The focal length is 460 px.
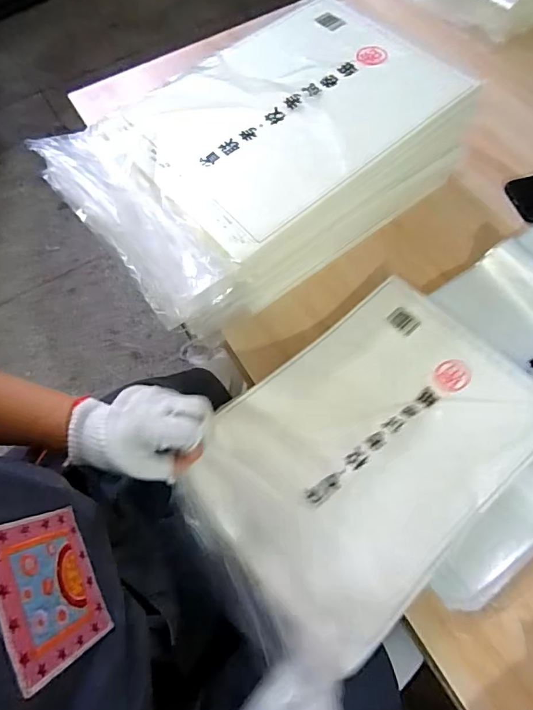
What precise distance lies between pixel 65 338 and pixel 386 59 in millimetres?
1329

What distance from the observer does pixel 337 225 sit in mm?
572

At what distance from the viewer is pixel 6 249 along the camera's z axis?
1719 mm

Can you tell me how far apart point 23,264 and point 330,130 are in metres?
1.536

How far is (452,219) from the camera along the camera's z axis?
675 millimetres

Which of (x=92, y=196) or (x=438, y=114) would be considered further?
(x=438, y=114)

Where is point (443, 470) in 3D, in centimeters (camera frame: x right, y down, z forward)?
(19.4, 12.5, 52.0)

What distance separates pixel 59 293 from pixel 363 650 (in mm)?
1557

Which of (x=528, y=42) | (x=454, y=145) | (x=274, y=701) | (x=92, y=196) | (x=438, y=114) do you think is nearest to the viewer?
(x=274, y=701)

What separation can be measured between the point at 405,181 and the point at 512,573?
473 millimetres

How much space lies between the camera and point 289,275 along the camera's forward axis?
605mm

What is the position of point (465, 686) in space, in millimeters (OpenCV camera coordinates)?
(189, 316, 459)

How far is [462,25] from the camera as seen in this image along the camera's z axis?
83.6 centimetres

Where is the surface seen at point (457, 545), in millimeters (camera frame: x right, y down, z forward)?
(195, 194, 489)

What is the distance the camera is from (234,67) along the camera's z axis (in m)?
0.565

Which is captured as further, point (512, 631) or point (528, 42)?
point (528, 42)

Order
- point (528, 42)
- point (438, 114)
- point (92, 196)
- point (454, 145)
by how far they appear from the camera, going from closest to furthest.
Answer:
point (92, 196) < point (438, 114) < point (454, 145) < point (528, 42)

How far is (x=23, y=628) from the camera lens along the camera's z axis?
233 mm

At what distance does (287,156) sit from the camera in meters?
0.510

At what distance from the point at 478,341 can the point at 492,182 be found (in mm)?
286

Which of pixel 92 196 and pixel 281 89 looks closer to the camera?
pixel 92 196

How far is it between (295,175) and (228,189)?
0.074 meters

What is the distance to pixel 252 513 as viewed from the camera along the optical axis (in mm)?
448
